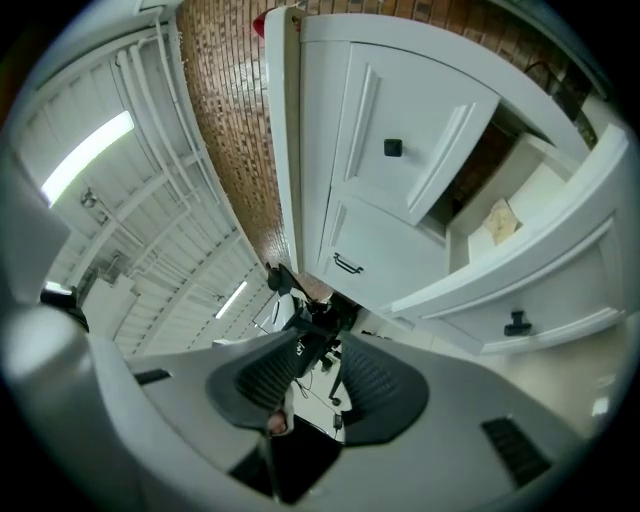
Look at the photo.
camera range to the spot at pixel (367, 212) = 35.4 centimeters
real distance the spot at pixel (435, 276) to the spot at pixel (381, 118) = 41.1 centimeters
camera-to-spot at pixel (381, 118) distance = 18.4 centimeters
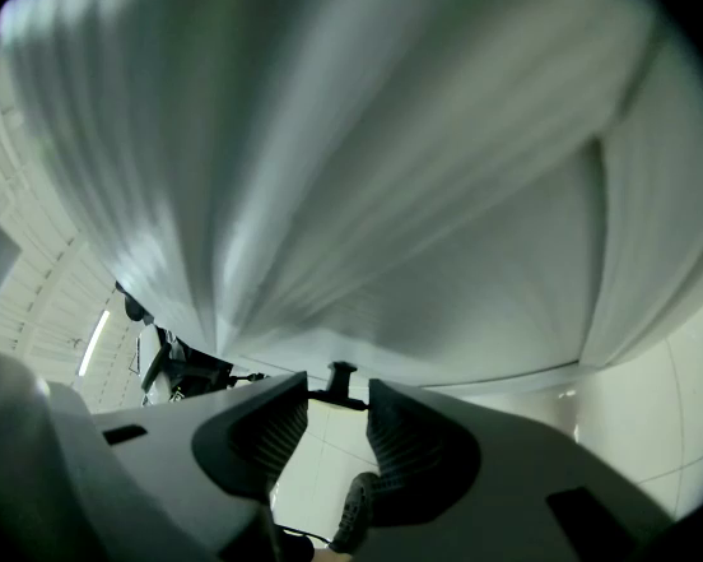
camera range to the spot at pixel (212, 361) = 77.1 centimeters
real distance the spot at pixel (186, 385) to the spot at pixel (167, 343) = 20.8 centimeters
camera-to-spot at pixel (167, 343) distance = 62.6 centimeters
